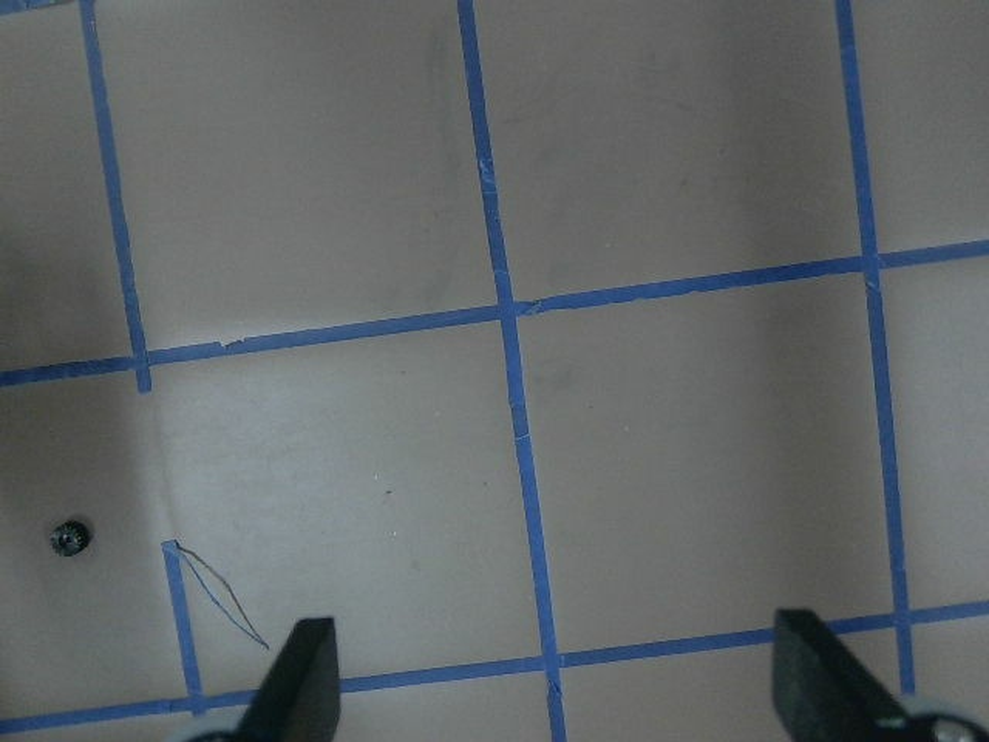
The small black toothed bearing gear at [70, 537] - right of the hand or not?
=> no
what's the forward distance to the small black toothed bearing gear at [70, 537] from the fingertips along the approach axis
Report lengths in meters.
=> 0.313 m or so.
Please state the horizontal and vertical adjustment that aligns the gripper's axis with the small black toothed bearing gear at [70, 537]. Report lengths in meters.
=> It's 0.301 m left and 0.089 m down in the gripper's frame.
